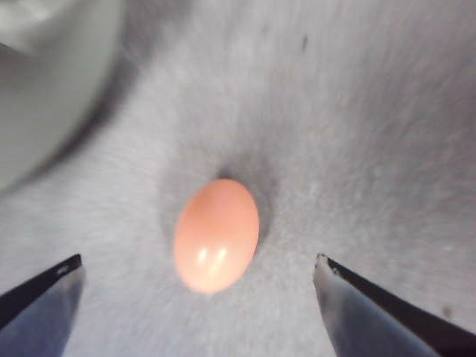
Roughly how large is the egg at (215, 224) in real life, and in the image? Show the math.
Real span ≈ 5.7 cm
Edges: (215, 180), (215, 292)
Span in pixels = 292 - 180 = 112 px
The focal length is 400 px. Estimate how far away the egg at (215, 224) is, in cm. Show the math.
Depth = focal length * real span / span in pixels = 400 * 5.7 / 112 = 20.4 cm
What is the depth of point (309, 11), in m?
0.234
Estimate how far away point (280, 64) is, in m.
0.234
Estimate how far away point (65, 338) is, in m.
0.115
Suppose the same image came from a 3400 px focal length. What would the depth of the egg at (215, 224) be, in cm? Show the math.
Depth = focal length * real span / span in pixels = 3400 * 5.7 / 112 = 173.0 cm
